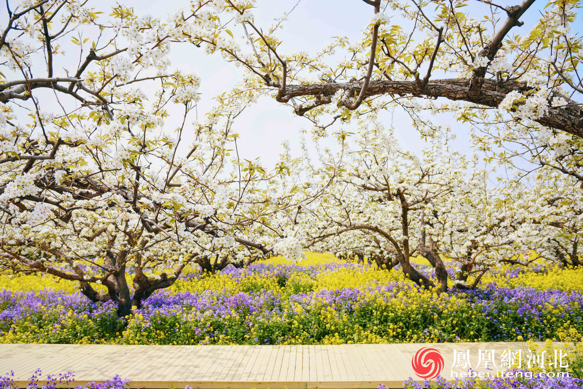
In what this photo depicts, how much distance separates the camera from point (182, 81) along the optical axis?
10.6 ft

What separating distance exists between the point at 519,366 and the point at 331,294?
4322 millimetres

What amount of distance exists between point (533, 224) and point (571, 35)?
6.57 meters

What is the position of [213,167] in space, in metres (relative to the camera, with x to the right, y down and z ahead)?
(-1.41, -0.48, 5.79)

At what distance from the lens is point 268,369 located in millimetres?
4812

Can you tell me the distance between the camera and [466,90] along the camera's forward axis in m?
3.54

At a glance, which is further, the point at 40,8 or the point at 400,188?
the point at 400,188

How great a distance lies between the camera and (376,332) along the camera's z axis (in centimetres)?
672

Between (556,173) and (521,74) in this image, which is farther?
(556,173)

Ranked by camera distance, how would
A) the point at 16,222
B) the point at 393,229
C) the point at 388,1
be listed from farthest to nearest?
1. the point at 393,229
2. the point at 16,222
3. the point at 388,1

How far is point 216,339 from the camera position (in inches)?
261

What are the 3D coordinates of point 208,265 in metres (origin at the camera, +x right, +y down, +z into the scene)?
(-3.33, 2.83, 12.93)

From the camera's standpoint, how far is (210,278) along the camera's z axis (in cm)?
1166

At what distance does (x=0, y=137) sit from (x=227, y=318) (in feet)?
18.2

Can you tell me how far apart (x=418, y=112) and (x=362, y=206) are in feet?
15.1

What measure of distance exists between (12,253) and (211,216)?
149 inches

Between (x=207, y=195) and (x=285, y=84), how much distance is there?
1.63 metres

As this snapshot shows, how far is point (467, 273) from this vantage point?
7.74 meters

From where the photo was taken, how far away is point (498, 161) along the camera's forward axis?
6992 millimetres

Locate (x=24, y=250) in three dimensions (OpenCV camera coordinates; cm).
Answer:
(-532, 111, 641)

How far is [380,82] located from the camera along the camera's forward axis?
3.80m

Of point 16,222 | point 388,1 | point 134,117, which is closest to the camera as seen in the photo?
point 134,117

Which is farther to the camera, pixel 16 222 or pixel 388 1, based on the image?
pixel 16 222
